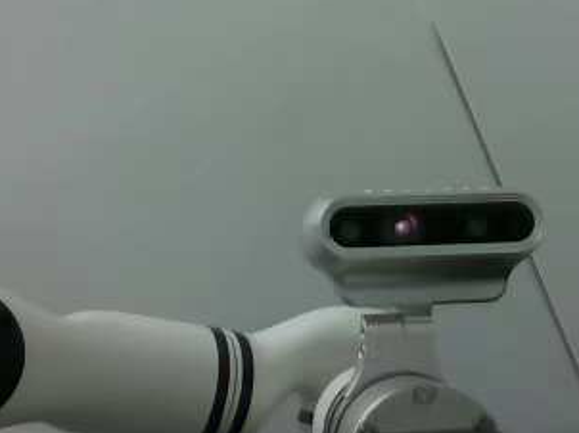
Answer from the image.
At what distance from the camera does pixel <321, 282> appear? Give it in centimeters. 71.7
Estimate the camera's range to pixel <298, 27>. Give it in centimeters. 72.3
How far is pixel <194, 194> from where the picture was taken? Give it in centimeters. 72.3
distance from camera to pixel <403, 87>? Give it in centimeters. 71.9
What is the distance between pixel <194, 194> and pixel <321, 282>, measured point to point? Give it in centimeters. 9.5
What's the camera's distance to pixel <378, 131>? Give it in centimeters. 71.9
